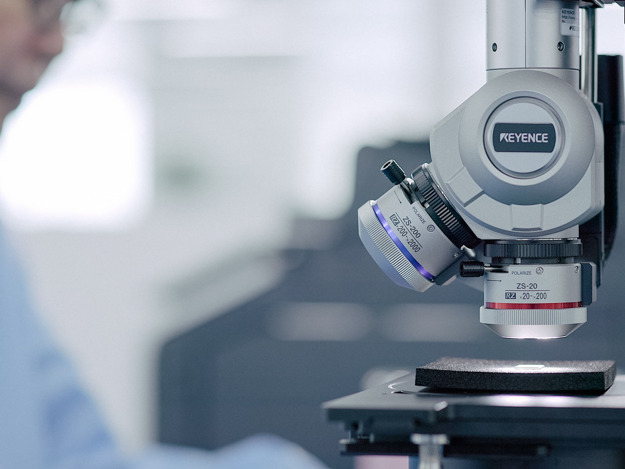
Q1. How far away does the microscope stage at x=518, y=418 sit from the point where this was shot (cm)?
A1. ~55.8 centimeters

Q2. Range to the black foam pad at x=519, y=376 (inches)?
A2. ~23.6 inches

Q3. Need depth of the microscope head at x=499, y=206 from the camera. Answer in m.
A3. ~0.582 meters

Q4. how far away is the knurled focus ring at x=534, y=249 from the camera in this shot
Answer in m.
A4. ~0.586 meters

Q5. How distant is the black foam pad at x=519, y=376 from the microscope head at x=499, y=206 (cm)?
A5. ~8.4 centimeters

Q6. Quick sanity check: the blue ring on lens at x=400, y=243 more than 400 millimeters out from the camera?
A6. yes

